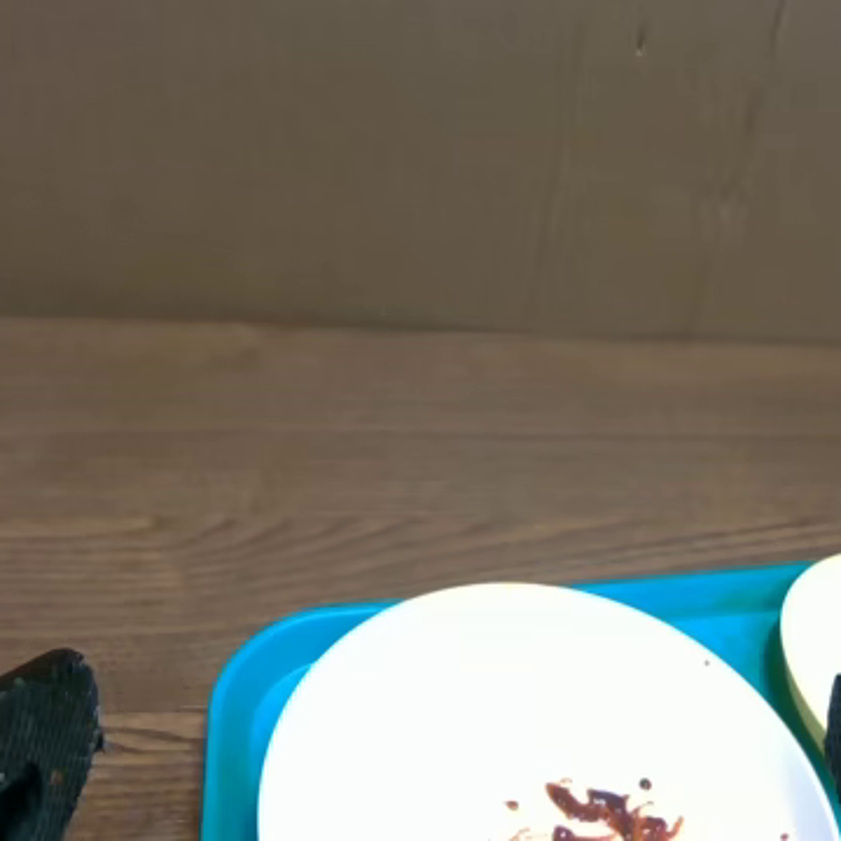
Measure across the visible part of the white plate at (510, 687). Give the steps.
True size ≈ 17.9 cm
Edges: (283, 712), (772, 712)
Size in pixels = 772 - 283 = 489 px
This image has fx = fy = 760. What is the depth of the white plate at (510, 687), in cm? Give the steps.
Distance = focal length × true size / size in pixels = 760 × 17.9 / 489 = 27.8 cm
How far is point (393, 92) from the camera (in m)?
0.517
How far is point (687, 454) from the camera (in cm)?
48.6
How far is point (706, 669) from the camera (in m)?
0.296
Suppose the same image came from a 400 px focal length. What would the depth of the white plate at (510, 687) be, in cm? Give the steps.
Distance = focal length × true size / size in pixels = 400 × 17.9 / 489 = 14.6 cm
